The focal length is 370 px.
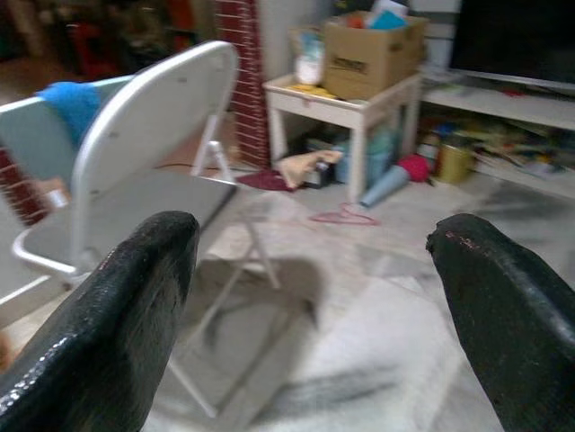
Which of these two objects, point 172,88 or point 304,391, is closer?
point 172,88

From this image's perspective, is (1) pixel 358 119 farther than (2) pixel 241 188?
Yes

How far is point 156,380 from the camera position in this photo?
7.6 centimetres

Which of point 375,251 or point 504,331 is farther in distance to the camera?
point 375,251

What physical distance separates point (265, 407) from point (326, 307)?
0.317 metres

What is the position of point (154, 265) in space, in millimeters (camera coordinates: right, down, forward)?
(-26, 11, 72)

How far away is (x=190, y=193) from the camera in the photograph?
2.799 feet

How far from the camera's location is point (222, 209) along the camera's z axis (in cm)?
82.0

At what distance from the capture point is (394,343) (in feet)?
3.087

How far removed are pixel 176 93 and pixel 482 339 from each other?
0.557 meters

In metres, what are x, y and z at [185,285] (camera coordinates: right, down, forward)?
(-0.026, 0.018, 0.091)

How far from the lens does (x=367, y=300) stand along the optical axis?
3.463 ft

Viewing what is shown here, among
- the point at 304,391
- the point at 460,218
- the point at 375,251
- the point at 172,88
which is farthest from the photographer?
the point at 375,251

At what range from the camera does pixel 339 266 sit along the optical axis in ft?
3.844

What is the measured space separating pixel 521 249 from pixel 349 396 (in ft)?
2.910

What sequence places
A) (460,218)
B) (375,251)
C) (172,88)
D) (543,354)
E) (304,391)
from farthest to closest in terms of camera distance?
1. (375,251)
2. (304,391)
3. (172,88)
4. (460,218)
5. (543,354)

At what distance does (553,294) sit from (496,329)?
0.015 metres

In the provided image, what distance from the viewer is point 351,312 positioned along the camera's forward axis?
1026mm

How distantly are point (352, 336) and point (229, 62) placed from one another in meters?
0.730

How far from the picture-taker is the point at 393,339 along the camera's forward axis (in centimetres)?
94.8

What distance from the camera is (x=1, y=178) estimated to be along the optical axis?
932 millimetres

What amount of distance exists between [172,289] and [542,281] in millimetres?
74

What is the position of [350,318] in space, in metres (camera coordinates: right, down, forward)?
(0.176, 0.295, 1.012)
